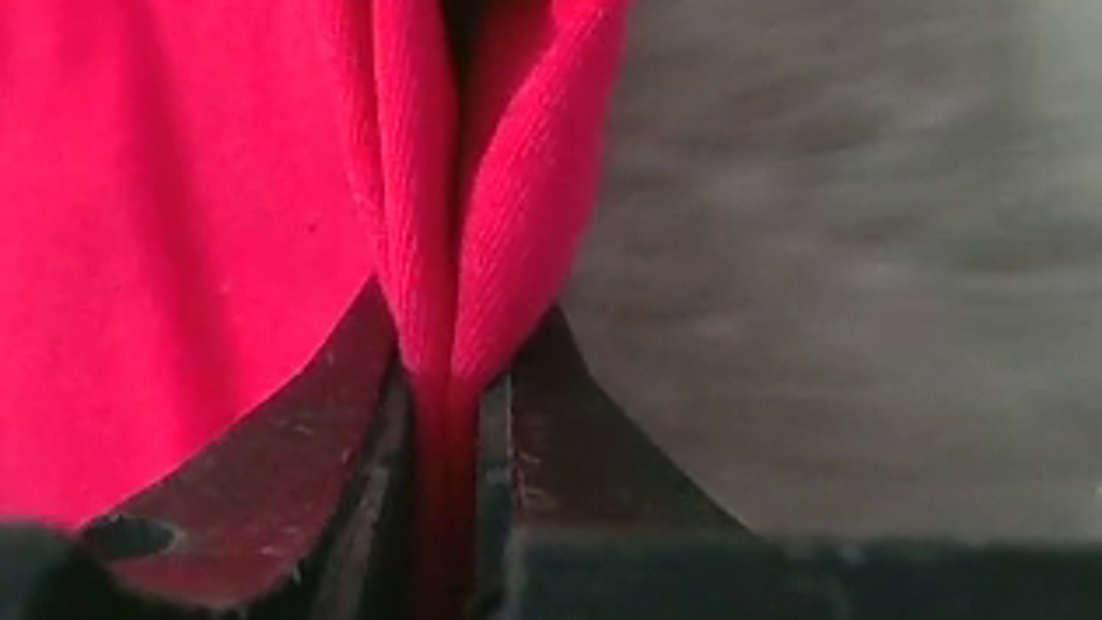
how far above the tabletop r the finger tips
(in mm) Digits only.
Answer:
41
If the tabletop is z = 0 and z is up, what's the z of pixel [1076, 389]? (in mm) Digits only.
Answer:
0
